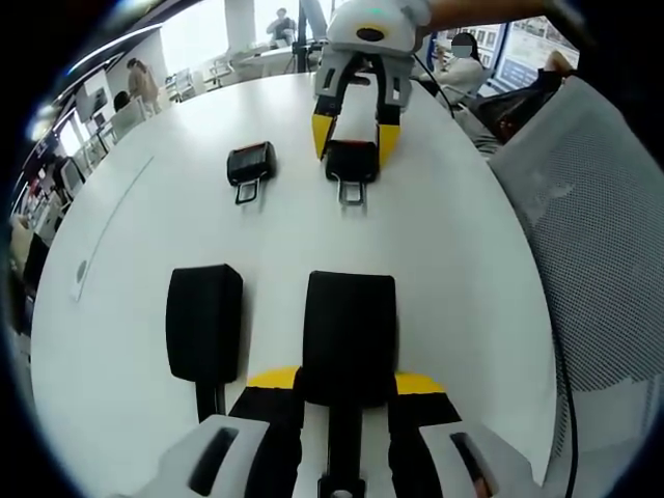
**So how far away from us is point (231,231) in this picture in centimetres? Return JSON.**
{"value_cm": 17.2}

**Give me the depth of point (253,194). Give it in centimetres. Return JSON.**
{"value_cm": 19.1}

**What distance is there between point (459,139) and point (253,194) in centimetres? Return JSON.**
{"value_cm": 30.9}

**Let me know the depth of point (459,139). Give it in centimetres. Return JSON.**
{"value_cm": 26.8}

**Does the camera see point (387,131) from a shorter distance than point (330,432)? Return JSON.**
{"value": false}

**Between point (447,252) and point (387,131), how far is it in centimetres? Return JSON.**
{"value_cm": 13.1}

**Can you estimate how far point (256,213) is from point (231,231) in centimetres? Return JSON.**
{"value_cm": 2.8}

